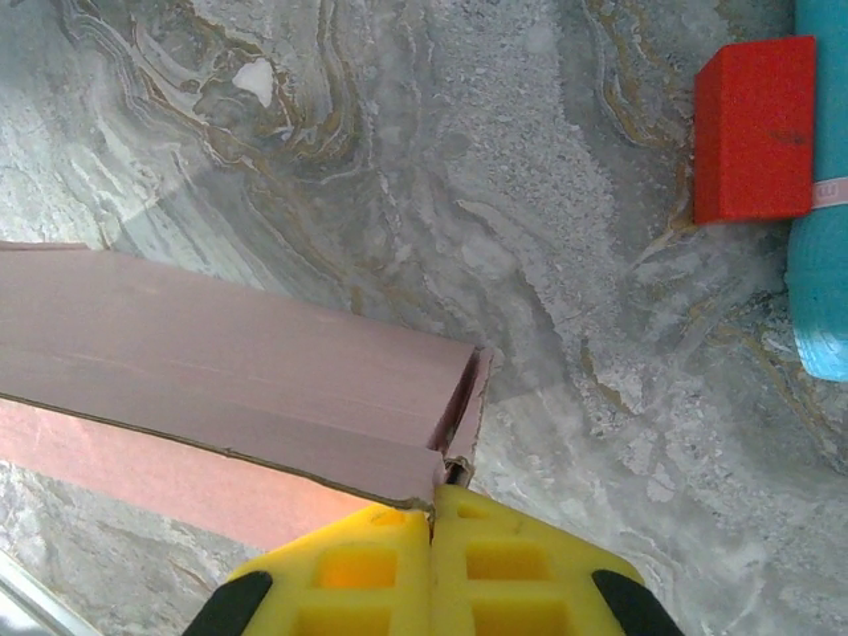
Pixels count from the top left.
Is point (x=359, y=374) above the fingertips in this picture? yes
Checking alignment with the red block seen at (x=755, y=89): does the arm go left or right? right
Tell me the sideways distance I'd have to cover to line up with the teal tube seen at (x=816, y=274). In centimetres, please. right by 13.4cm
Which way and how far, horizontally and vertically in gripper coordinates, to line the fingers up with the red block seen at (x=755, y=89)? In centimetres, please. right by 11.3cm, up by 6.8cm
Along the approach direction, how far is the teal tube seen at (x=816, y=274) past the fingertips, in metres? about 0.097m
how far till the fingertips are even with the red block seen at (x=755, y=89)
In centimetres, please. about 12.4cm
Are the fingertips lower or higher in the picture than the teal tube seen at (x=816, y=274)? lower
